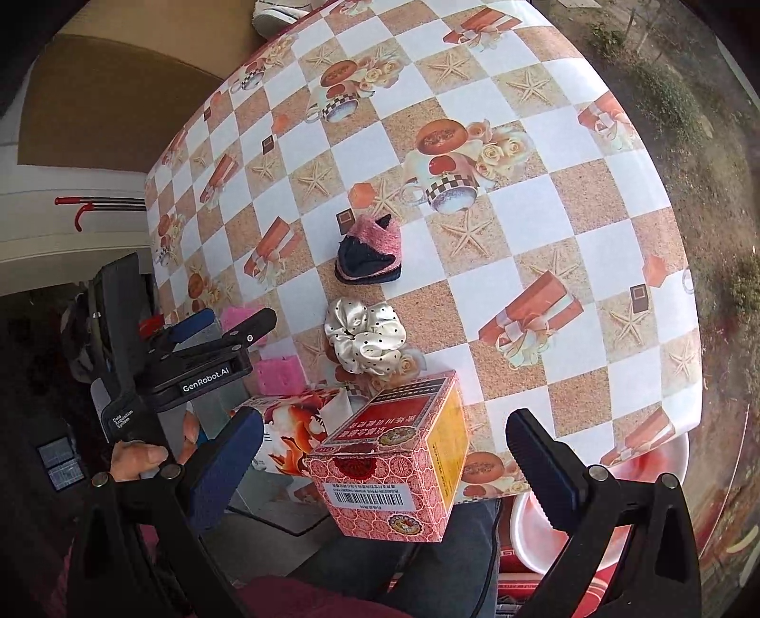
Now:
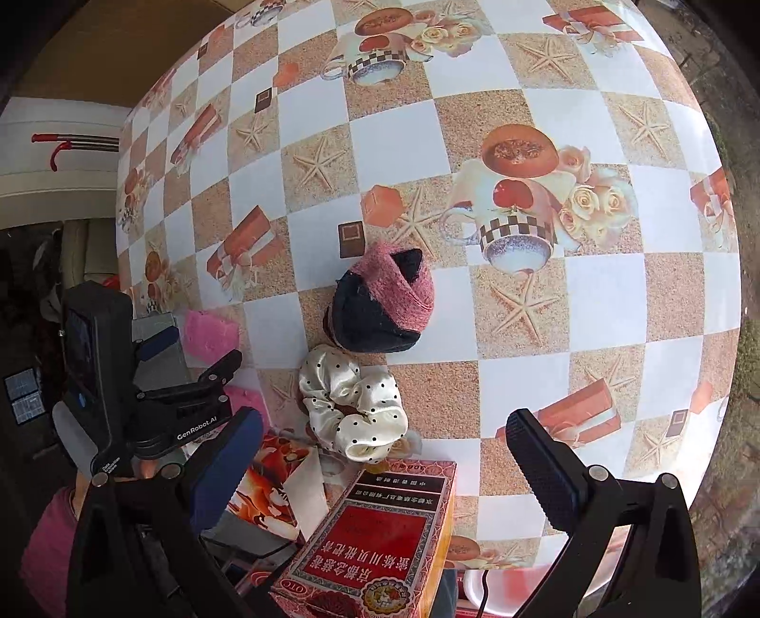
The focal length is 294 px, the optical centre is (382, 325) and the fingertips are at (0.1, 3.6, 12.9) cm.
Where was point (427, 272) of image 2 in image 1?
[394, 223]
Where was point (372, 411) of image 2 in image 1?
[377, 325]
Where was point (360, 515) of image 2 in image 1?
[378, 407]
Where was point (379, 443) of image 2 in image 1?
[386, 346]
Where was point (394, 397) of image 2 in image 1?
[393, 318]
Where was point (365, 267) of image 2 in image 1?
[356, 229]
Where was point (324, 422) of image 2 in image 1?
[346, 347]
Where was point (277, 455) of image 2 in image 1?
[314, 396]
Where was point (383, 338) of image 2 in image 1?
[372, 265]
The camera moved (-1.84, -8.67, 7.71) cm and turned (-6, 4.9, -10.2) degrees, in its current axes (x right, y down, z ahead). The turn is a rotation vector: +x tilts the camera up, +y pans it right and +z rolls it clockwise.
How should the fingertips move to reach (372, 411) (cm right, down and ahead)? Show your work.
In image 1: (377, 325)
Lens distortion: small
With the camera's turn undone = (377, 325) rotated by (6, -4.9, 10.2) degrees = (355, 291)
Disparity in y = 291 - 411 = -120 px
Pixels from centre = 291 - 325 = -34 px
Depth = (focal length * move down - pixels from centre * move ahead) / disparity = (294 * (-8.67) - (-34) * 7.71) / (-120) = (-2548.98 - (-262.14)) / (-120) = -2286.84 / (-120) = 19.1 cm
Right of the camera: about -0.7 cm
Down from the camera: about 5.8 cm
From the fingertips = (right, down, depth) - fingertips = (-0.7, 5.8, 19.1) - (0.1, 3.6, 12.9) = (-0.8, 2.2, 6.2) cm
Is that point where the fingertips would close? no
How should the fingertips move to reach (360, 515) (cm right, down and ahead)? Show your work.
In image 1: (378, 407)
Lens distortion: too large to triangulate
Depth: about 16.6 cm
Right of the camera: about -1.5 cm
Down from the camera: about 12.7 cm
From the fingertips = (right, down, depth) - fingertips = (-1.5, 12.7, 16.6) - (0.1, 3.6, 12.9) = (-1.6, 9.1, 3.7) cm
Is that point where the fingertips would close? no
